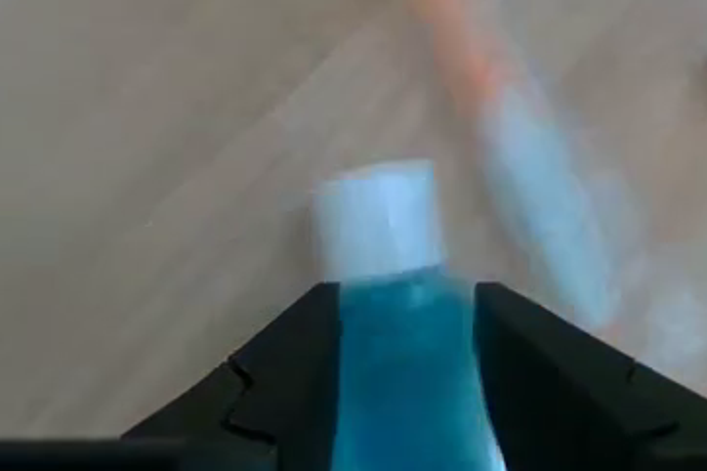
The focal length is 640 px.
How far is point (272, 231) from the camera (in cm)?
12.1
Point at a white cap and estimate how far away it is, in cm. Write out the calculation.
Position in the image: (375, 217)
Opposite edges: (369, 168), (386, 276)
Span in pixels = √((386 − 369)² + (276 − 168)²) = 109 px
True span ≈ 2.3 cm
Depth = focal length × true span / span in pixels = 640 × 2.3 / 109 = 13.5 cm
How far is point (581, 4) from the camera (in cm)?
16.6
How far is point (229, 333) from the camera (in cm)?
11.5
